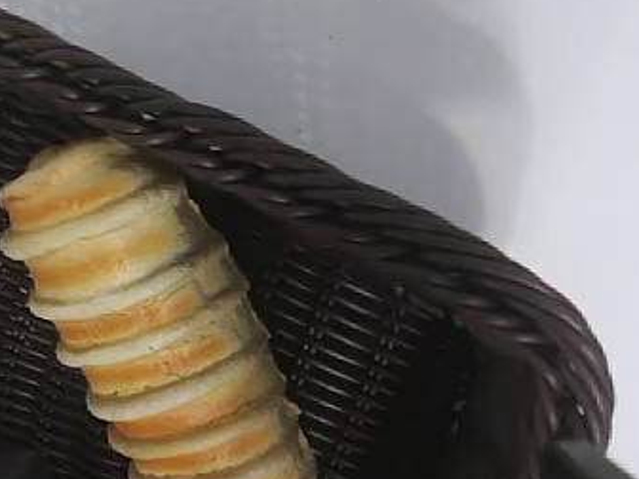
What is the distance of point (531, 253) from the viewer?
1.098 feet

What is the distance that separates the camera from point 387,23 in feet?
1.150

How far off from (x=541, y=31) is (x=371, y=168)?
73 mm

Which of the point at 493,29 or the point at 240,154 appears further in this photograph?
the point at 493,29

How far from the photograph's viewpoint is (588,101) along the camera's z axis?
0.336 m

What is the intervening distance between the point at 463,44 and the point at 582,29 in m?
0.040

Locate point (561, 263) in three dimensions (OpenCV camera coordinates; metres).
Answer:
(0.081, 0.008, 0.332)

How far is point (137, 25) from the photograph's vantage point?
365 mm

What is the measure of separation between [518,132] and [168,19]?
13.4cm

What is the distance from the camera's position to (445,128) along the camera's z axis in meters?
0.344

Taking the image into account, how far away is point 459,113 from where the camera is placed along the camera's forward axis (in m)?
0.344

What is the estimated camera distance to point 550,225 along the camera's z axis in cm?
33.4

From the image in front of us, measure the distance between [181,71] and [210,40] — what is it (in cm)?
1.5

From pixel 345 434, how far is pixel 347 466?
1.1 cm

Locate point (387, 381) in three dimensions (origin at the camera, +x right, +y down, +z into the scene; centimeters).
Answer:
(2.3, 4.8, 33.1)

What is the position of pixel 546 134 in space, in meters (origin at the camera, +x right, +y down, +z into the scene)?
(0.077, -0.036, 0.337)

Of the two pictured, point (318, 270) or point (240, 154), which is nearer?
point (240, 154)

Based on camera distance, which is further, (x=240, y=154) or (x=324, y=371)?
(x=324, y=371)

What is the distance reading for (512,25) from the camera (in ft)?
1.125

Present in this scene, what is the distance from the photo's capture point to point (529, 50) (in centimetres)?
34.1

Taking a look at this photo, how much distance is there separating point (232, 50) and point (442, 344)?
13.1 centimetres
